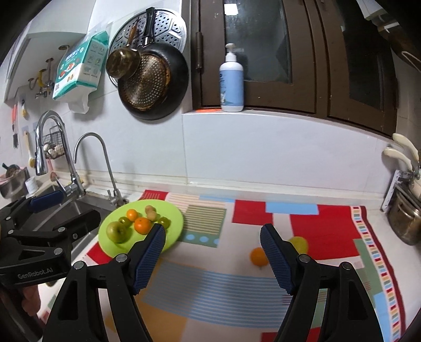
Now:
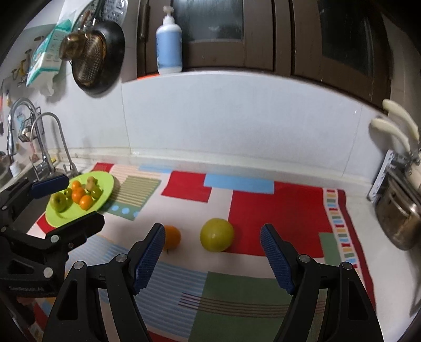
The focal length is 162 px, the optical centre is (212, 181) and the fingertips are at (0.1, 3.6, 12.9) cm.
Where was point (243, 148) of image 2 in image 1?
[294, 179]
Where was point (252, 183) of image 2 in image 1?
[302, 207]
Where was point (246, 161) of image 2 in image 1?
[296, 189]
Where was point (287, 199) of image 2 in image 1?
[327, 218]
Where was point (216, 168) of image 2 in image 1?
[273, 197]
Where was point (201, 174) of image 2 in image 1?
[262, 202]
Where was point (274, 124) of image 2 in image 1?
[317, 159]
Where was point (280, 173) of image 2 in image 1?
[320, 197]
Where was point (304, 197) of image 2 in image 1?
[338, 215]
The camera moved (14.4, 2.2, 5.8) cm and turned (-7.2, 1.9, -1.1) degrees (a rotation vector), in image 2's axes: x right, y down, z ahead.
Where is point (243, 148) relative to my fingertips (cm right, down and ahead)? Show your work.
Match in image 1: (294, 179)
Lens distortion: too large to triangulate
Depth ≈ 35.3 cm
Right of the camera = (x − centre x) × depth / focal length = (243 − 212) × 35.3 / 162 = 6.8 cm
Down from the camera = (y − centre y) × depth / focal length = (148 − 181) × 35.3 / 162 = -7.2 cm
Offset = (right, down, depth) − fingertips = (6.8, -7.2, 35.3) − (0.1, 3.6, 12.9) = (6.7, -10.8, 22.4) cm
Between the fingers? no
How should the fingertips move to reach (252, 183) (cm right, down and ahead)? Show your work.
Match in image 1: (302, 207)
Lens distortion: too large to triangulate
Depth ≈ 35.3 cm
Right of the camera = (x − centre x) × depth / focal length = (252 − 212) × 35.3 / 162 = 8.7 cm
Down from the camera = (y − centre y) × depth / focal length = (183 − 181) × 35.3 / 162 = 0.4 cm
Offset = (right, down, depth) − fingertips = (8.7, 0.4, 35.3) − (0.1, 3.6, 12.9) = (8.6, -3.2, 22.4) cm
Between the fingers? no
